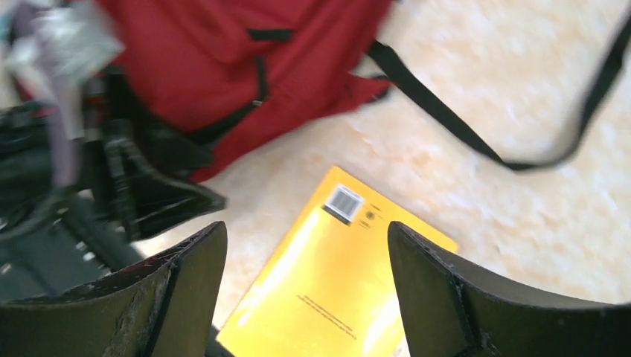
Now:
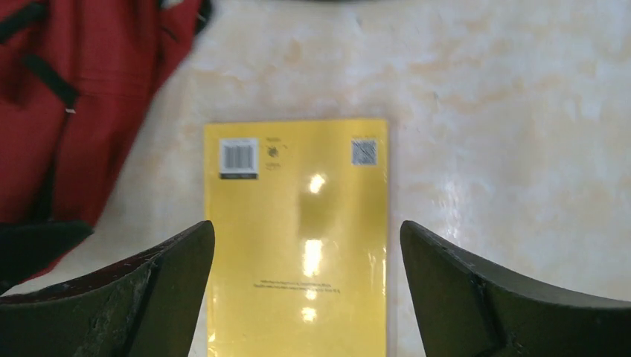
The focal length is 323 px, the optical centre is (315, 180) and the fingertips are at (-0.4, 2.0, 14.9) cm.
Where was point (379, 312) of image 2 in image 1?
out of view
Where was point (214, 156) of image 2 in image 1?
[327, 190]
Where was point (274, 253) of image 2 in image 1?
[326, 281]
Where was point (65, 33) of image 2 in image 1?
[291, 58]
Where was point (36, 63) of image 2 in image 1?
[260, 62]
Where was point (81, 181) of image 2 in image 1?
[230, 150]
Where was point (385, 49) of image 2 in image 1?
[483, 198]
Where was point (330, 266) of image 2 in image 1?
[360, 316]
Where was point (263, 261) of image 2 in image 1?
[315, 282]
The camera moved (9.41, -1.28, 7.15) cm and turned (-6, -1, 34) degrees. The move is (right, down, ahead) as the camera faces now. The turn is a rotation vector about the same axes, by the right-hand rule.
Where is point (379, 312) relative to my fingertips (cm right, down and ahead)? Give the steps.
Match in image 1: out of view, so can't triangulate
Estimated depth ≈ 24.2 cm
Right of the camera = (x - centre x) * depth / focal length = (379 - 315) * 24.2 / 323 = 4.8 cm
Down from the camera = (y - centre y) * depth / focal length = (312 - 180) * 24.2 / 323 = 9.9 cm
Offset = (right, down, depth) - fingertips = (4.8, 9.9, 24.2) - (-0.4, 2.0, 14.9) = (5.2, 7.9, 9.3) cm
Would closing now pinch that exact spot? no
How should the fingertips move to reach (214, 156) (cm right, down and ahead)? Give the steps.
Match in image 1: (327, 190)
Lens distortion: small
Without the rotation = (327, 190) rotated by (6, 1, -34) degrees = (326, 148)
Parallax in x = 326 - 214 = 112 px
Pixels from centre = 326 - 315 = 11 px
Depth = (focal length * move right - pixels from centre * move ahead) / parallax = (323 * 9.41 - 11 * 7.15) / 112 = (3039.43 - 78.65) / 112 = 2960.78 / 112 = 26.4 cm
Right of the camera = (x - centre x) * depth / focal length = (214 - 315) * 26.4 / 323 = -8.3 cm
Down from the camera = (y - centre y) * depth / focal length = (156 - 180) * 26.4 / 323 = -2.0 cm
Offset = (right, down, depth) - fingertips = (-8.3, -2.0, 26.4) - (-0.4, 2.0, 14.9) = (-7.9, -4.0, 11.5) cm
Would closing now pinch that exact spot? no
